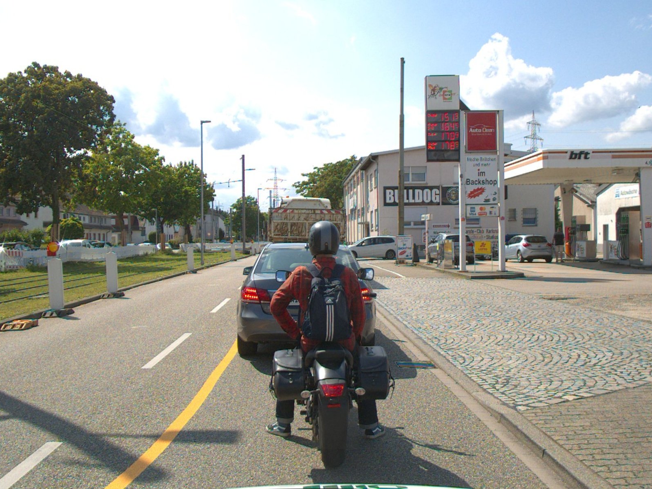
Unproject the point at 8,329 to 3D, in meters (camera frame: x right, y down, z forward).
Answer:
(-5.81, 1.49, 12.00)

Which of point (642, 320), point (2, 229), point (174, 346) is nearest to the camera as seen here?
point (174, 346)

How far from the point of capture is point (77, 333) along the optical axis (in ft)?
37.0

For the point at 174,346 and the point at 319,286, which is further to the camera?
the point at 174,346

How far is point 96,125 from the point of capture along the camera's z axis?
4095cm

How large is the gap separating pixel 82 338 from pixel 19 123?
115 ft

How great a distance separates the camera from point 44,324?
13.0 meters

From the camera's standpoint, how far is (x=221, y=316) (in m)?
13.2

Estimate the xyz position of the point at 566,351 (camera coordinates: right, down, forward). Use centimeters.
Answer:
(314, 133, 863)

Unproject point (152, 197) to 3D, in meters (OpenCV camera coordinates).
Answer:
(-18.86, -4.91, 71.32)

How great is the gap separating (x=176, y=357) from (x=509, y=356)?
4348 millimetres

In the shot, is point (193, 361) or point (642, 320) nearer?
point (193, 361)

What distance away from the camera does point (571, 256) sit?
124ft

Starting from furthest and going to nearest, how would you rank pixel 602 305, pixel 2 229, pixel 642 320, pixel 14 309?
pixel 2 229 > pixel 14 309 > pixel 602 305 > pixel 642 320

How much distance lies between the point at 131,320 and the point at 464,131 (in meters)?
16.7

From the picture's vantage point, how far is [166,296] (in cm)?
1789

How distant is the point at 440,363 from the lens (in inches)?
330

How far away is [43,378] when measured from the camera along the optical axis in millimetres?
7529

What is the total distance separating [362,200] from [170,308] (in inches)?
1961

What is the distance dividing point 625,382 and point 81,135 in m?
40.7

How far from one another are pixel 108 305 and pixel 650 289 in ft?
46.7

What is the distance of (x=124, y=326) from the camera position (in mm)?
12088

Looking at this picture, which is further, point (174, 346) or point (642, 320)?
point (642, 320)
